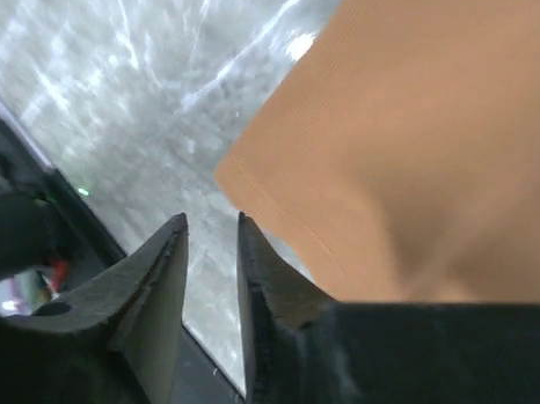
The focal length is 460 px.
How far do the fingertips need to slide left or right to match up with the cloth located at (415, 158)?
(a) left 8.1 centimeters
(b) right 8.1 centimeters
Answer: (b)
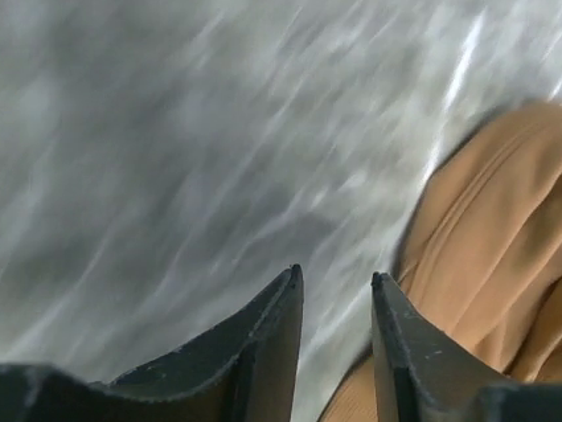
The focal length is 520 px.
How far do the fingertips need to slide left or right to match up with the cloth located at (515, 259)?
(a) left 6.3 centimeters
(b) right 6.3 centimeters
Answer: (b)
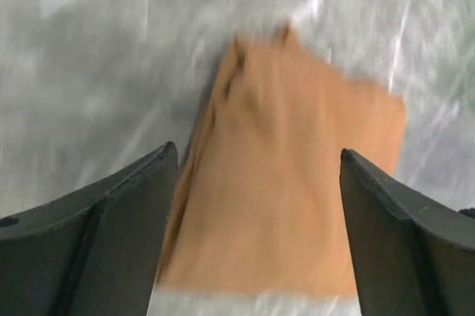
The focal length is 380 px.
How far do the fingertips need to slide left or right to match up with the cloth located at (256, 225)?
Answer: left 0.5 centimeters
